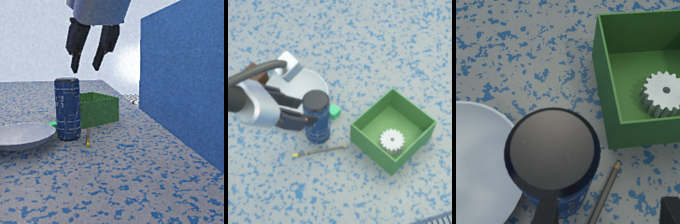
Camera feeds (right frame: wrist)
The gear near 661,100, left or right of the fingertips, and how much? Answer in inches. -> Right: 2.9 inches
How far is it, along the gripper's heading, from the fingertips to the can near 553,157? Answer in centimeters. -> 3.5 centimeters
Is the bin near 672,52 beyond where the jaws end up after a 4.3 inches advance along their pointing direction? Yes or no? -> Yes
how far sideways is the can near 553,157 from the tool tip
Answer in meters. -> Left: 0.026 meters
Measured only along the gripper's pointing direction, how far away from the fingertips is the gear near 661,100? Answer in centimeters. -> 18.8 centimeters
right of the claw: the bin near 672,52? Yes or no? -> Yes
